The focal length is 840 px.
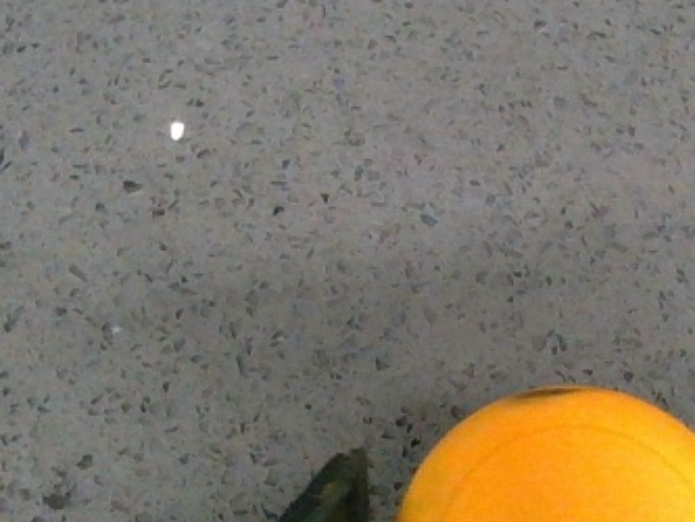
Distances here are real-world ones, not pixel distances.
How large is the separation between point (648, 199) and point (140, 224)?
11.1cm

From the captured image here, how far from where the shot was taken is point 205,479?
0.155 m

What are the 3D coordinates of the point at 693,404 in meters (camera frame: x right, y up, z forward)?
(0.071, -0.029, 0.162)

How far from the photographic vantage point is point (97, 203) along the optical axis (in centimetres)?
18.0

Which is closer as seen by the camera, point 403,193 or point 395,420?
point 395,420

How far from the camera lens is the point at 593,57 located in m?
0.203

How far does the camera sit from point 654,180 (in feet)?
0.612

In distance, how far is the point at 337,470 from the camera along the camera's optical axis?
0.090 m

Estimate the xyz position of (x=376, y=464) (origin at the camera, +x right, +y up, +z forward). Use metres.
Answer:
(0.006, -0.039, 0.157)

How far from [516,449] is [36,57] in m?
0.156

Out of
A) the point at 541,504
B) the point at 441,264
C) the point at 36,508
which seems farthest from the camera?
the point at 441,264

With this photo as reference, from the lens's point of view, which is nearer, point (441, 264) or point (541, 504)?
point (541, 504)

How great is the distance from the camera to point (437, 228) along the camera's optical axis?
18.0cm

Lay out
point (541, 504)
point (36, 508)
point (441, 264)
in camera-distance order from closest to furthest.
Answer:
point (541, 504), point (36, 508), point (441, 264)

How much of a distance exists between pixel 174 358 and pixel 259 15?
88 mm

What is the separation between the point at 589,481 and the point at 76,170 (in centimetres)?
13.8

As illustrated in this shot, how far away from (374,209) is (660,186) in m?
0.066

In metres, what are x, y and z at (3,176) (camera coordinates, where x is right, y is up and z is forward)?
(-0.070, 0.017, 0.182)

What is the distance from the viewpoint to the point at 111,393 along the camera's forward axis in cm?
16.2

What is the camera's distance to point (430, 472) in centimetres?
8.5

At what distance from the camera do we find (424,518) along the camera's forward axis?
8.2cm

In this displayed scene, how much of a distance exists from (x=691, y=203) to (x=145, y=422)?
0.414 feet
